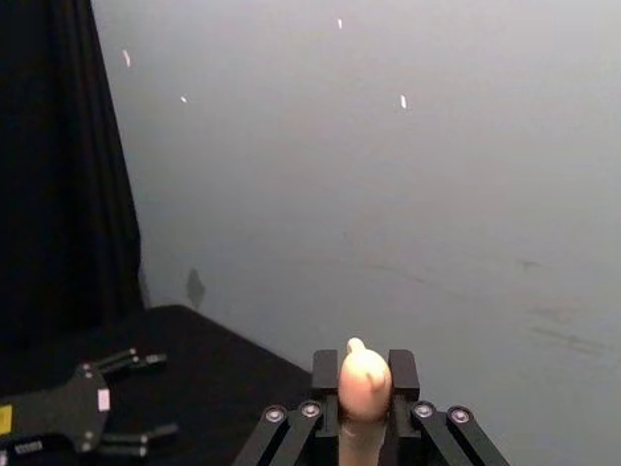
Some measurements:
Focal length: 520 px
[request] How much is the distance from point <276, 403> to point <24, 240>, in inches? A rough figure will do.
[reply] Close to 23in.
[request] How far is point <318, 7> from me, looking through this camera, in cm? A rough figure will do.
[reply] About 54cm.
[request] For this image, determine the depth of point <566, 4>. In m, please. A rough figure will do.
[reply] 0.36m.
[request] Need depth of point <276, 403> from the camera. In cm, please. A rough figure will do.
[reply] Point <276, 403> sits about 65cm away.
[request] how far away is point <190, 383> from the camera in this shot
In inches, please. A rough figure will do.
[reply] 28in.
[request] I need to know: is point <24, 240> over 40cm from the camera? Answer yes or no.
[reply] Yes
